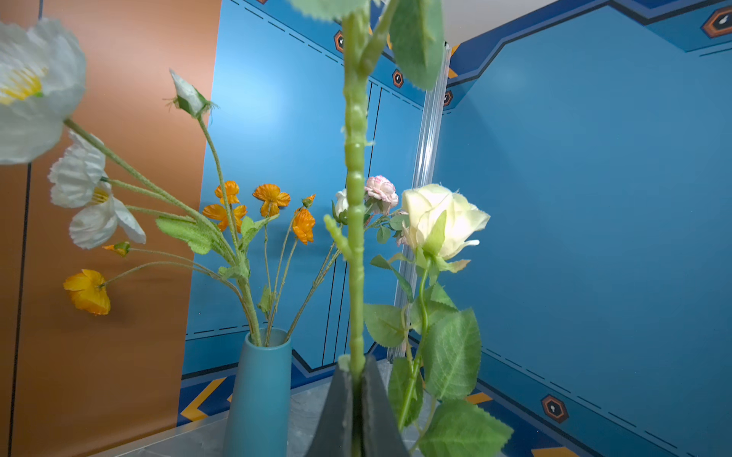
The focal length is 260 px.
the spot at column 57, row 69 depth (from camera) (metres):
0.107
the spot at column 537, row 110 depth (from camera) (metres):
0.592
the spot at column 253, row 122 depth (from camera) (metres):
0.515
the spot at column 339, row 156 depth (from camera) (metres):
0.648
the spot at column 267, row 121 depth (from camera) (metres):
0.532
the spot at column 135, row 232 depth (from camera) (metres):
0.205
